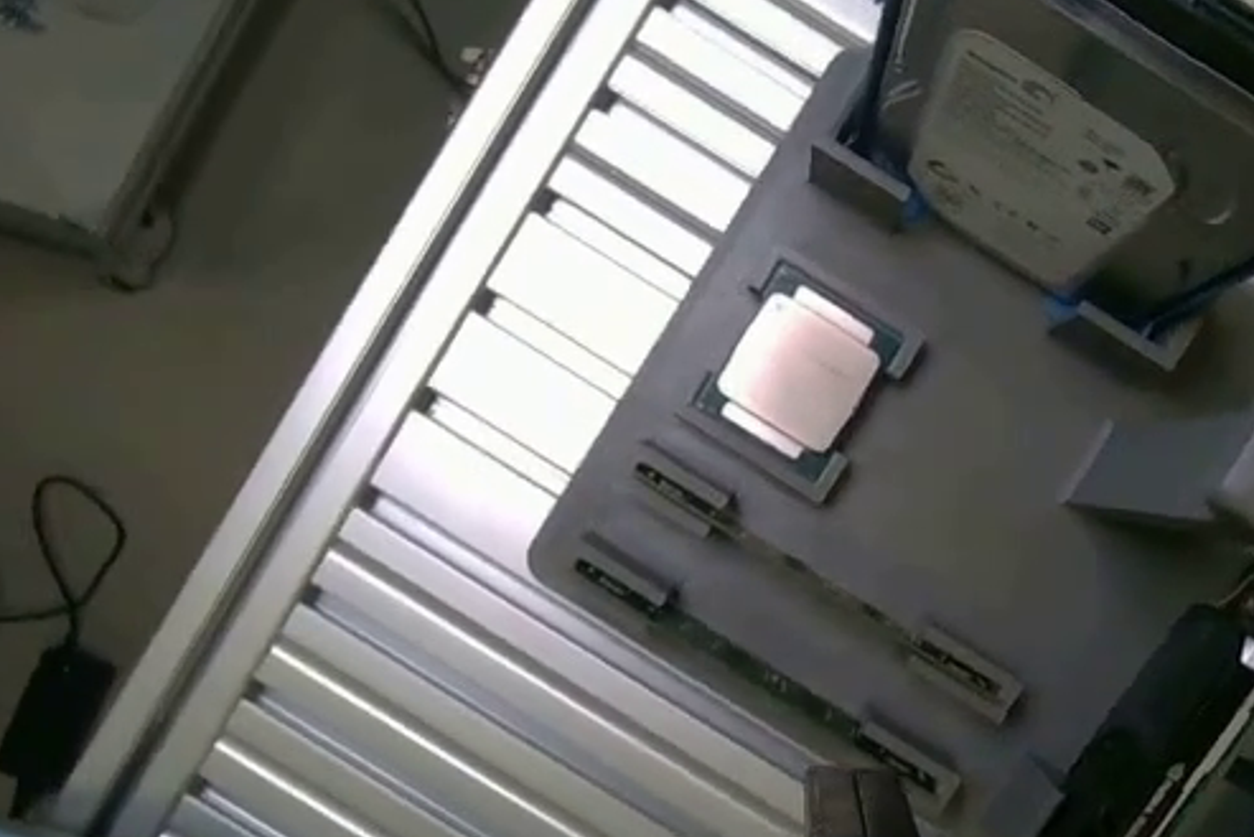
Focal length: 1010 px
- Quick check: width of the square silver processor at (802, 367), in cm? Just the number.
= 4.2
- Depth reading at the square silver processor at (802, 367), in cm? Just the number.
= 31.9
